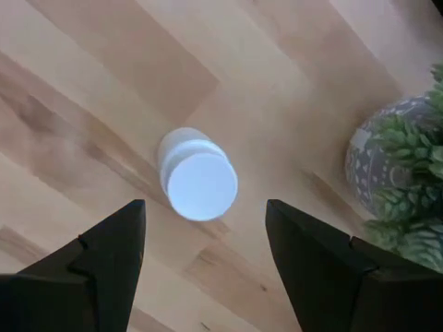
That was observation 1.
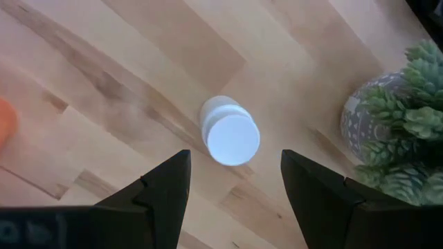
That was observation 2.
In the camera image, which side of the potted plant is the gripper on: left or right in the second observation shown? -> left
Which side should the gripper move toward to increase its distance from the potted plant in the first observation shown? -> left
